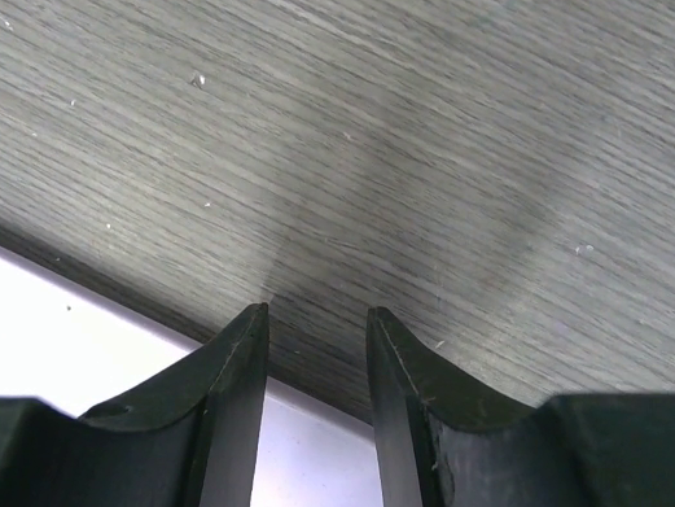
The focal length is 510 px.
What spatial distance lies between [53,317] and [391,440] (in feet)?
0.401

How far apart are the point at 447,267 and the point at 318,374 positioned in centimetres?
5.1

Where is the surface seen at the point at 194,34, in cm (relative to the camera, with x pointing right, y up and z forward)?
(-4.0, 6.2, 14.1)

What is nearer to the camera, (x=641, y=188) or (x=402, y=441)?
(x=402, y=441)

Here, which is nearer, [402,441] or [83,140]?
[402,441]

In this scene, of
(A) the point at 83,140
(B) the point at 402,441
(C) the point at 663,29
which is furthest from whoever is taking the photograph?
(A) the point at 83,140

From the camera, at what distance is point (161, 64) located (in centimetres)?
14.4

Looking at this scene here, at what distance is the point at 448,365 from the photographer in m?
0.097

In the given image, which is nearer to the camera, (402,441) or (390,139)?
(402,441)

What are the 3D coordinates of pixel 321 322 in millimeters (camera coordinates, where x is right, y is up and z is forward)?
(-5, -21, 154)

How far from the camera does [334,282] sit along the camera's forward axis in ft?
0.496

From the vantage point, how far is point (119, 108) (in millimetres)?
147

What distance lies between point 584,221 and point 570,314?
0.088ft

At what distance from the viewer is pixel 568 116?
5.36 inches

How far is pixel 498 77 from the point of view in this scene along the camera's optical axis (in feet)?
0.447

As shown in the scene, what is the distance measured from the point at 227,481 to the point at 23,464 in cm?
5.6

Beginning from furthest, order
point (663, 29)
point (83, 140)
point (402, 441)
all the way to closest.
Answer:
point (83, 140) → point (663, 29) → point (402, 441)

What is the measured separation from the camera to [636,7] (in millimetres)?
130

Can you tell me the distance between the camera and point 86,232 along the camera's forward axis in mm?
156

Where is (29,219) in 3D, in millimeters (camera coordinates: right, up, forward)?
(-97, 11, 157)

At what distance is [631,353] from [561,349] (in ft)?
0.063

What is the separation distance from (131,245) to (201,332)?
34 millimetres

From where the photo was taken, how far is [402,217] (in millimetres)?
146
